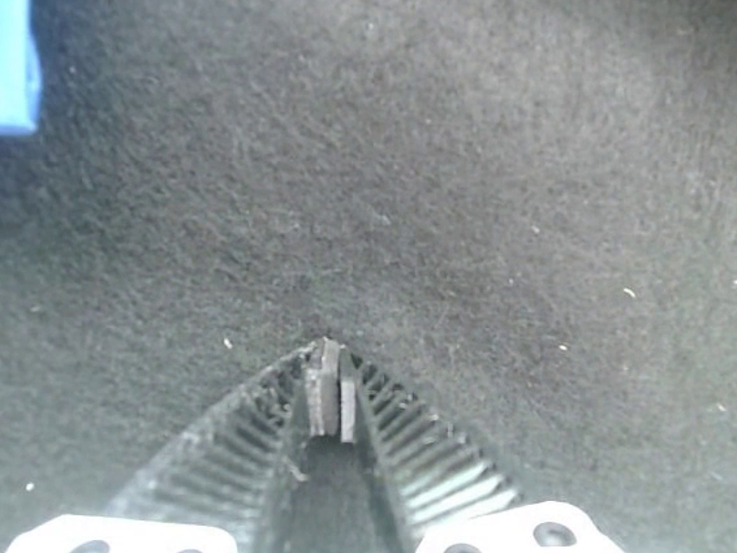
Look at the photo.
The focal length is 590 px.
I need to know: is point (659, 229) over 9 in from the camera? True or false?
false
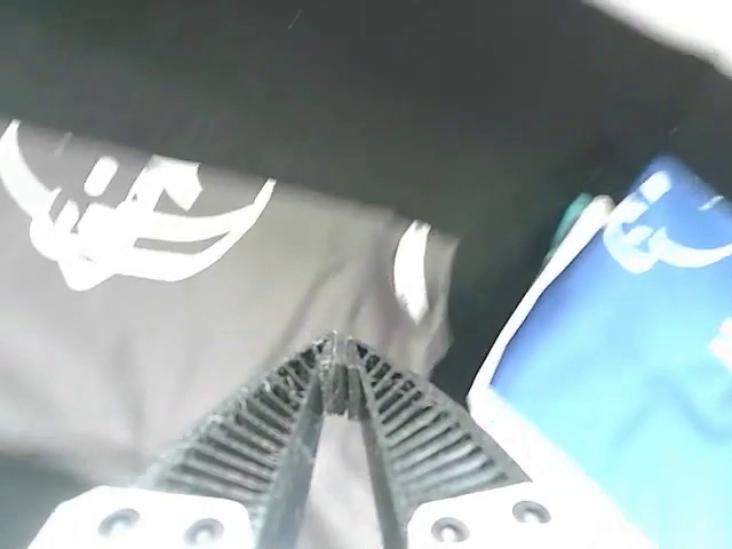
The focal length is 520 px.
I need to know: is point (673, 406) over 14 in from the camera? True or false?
false
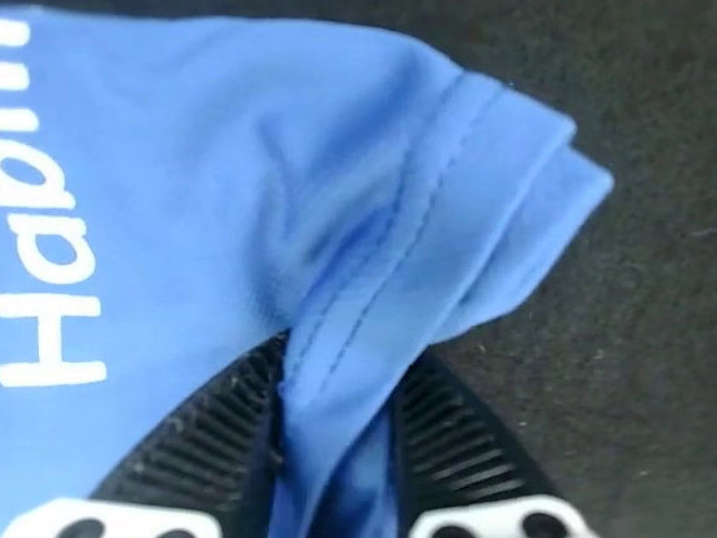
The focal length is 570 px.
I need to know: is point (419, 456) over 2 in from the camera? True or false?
true
